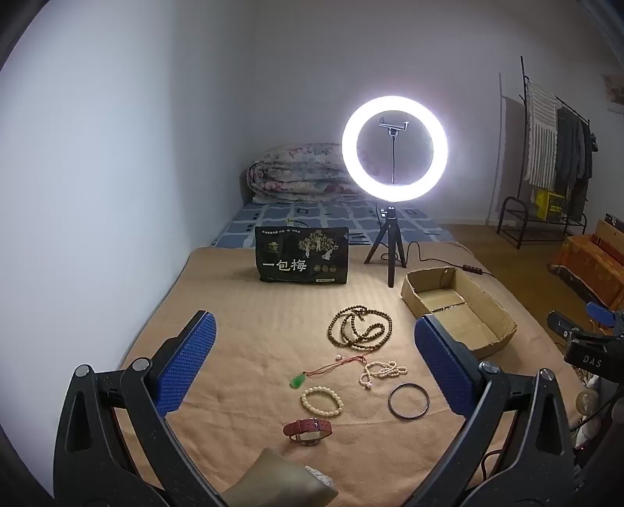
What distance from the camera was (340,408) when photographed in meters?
0.30

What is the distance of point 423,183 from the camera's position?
0.53m

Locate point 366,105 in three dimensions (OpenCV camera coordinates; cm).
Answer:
(12.1, -31.5, 46.5)

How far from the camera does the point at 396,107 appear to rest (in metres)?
0.45

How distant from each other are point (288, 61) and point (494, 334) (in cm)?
182.7

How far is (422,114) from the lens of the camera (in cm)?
45.0

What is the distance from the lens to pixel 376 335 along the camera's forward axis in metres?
0.43

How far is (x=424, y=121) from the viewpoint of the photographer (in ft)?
1.50

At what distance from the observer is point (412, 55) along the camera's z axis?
1277 mm

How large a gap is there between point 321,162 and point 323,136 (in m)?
0.47

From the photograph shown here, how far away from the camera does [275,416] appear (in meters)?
0.29

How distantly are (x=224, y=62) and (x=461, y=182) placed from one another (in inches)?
77.85

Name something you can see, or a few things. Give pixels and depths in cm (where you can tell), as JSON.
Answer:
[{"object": "pearl strand", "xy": [384, 371]}, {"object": "cream bead bracelet", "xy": [322, 402]}, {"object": "dark bangle", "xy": [408, 402]}, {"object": "tripod", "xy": [394, 156], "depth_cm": 51.8}, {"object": "black snack bag", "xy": [302, 256], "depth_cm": 59.5}, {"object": "red-strap watch", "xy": [308, 430], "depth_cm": 23.1}]

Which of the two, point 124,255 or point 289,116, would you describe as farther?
point 289,116

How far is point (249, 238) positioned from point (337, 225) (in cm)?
37.0

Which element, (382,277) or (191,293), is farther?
(382,277)

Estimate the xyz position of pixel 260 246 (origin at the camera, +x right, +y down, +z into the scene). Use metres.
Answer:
(-0.132, 0.002, 0.594)
